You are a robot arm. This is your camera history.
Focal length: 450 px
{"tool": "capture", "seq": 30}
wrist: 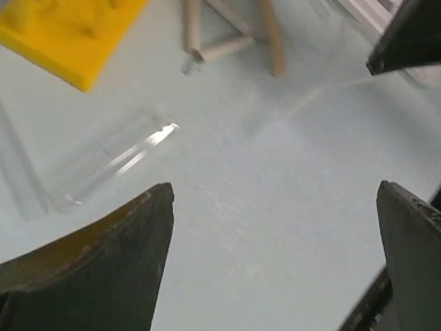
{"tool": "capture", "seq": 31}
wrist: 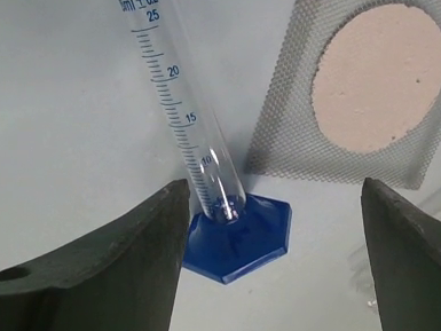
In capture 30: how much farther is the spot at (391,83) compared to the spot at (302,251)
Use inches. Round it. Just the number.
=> 3
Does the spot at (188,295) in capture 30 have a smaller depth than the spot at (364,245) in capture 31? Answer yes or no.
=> No
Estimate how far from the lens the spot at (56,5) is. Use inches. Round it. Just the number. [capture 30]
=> 13
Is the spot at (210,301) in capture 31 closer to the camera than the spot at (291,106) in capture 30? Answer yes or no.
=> Yes
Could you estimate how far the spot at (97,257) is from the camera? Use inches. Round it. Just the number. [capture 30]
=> 4
